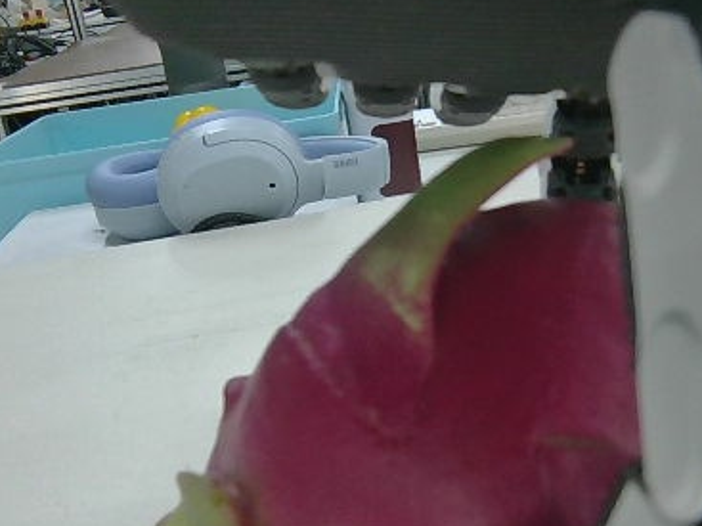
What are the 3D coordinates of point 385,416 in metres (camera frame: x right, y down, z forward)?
(0.005, 0.022, 0.123)

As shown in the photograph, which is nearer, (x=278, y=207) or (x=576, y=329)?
(x=576, y=329)

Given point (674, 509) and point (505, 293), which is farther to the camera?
point (505, 293)

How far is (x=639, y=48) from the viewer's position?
0.074 m

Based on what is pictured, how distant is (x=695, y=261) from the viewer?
0.070 metres

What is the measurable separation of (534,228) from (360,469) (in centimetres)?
4.3

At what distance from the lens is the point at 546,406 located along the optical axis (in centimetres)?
11.6

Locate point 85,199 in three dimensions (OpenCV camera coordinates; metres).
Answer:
(-0.218, -0.051, 0.737)

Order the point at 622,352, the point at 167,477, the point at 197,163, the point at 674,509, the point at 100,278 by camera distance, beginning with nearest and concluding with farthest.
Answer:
the point at 674,509 → the point at 622,352 → the point at 167,477 → the point at 100,278 → the point at 197,163

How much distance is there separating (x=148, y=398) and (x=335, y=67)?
0.274m

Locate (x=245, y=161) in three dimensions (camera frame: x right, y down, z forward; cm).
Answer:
(-6.3, -6.0, 53.5)

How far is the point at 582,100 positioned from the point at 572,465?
82 millimetres

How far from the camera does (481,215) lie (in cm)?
13.2

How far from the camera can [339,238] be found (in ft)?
1.612

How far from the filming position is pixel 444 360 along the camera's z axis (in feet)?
0.402

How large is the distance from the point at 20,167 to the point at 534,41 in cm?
70.7

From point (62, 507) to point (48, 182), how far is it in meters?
0.497

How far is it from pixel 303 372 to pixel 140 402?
0.746 ft

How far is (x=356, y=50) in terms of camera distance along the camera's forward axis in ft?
0.298

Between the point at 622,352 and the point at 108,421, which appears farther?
the point at 108,421

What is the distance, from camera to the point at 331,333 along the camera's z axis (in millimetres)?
131

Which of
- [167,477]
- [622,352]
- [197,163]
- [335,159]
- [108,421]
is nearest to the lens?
[622,352]

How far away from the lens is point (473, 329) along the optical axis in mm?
123
